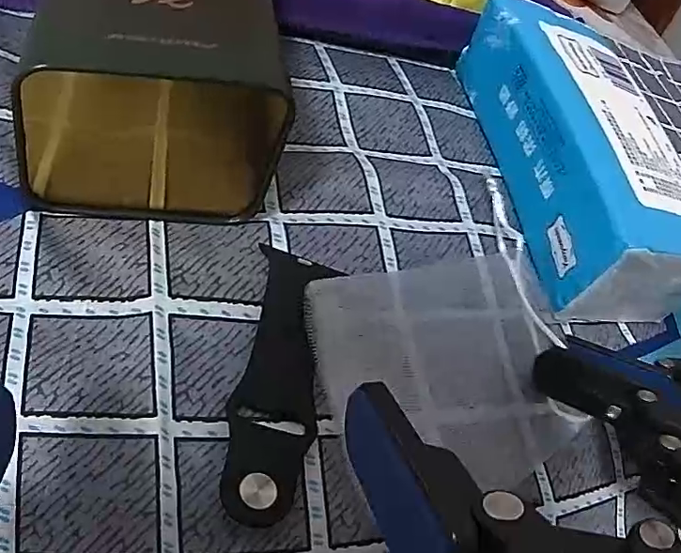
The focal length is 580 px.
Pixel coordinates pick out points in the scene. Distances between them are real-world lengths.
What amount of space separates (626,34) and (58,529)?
61.6cm

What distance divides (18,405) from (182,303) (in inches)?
2.34

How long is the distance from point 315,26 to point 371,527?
0.736 feet

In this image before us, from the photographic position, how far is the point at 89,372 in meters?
0.149

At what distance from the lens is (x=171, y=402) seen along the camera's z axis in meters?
0.155

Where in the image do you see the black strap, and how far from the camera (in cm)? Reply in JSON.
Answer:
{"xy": [275, 398], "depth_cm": 16.9}

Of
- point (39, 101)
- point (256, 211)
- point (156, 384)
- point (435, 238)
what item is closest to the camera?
point (39, 101)

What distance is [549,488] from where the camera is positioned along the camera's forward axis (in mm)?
190

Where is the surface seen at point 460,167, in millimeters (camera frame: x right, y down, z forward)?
(58, -49, 265)

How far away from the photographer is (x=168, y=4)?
0.507 ft

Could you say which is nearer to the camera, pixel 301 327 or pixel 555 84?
pixel 301 327

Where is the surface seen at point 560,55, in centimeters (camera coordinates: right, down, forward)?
(11.0, -9.9, 24.8)

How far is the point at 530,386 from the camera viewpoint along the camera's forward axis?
20.9 cm

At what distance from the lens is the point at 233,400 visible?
0.163 metres

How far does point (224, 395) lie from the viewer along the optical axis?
16.3cm

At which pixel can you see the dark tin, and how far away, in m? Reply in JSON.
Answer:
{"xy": [158, 79], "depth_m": 0.139}

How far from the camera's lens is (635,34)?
53.0cm

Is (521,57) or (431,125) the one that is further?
(431,125)

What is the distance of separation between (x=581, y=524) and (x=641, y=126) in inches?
6.84
